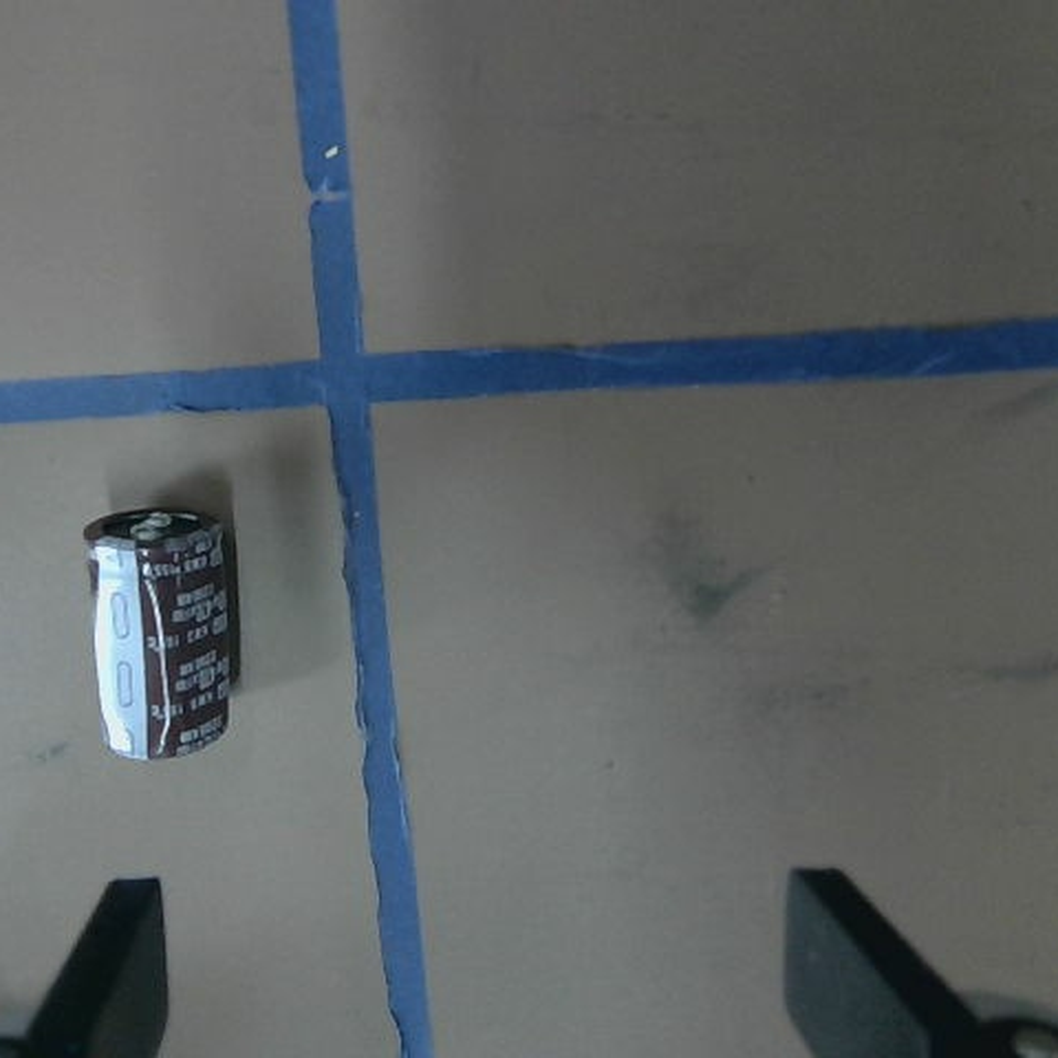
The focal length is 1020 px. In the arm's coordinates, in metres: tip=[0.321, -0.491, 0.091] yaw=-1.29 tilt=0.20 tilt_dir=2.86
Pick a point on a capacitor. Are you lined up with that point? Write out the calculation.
Capacitor: pixel (164, 616)
Going straight down, the gripper lands at: (478, 672)
Gap right in the image: about -0.066 m
Gap up in the image: about 0.023 m
Image right, in the arm's axes = (cos(yaw), sin(yaw)) = (cos(-1.29), sin(-1.29)) = (0.277, -0.961)
Image up, in the arm's axes = (-sin(yaw), cos(yaw)) = (0.961, 0.277)
Move = gap right * image right + gap up * image up = -0.066 * (0.277, -0.961) + 0.023 * (0.961, 0.277) = (0.004, 0.070) m
New position = tip + move = (0.321, -0.491) + (0.004, 0.070) = (0.325, -0.421) m
Length of the move = sqrt(0.004^2 + 0.070^2) = 0.070 m
Lined up (within 0.02 m)? 0.070 >= 0.02, so no
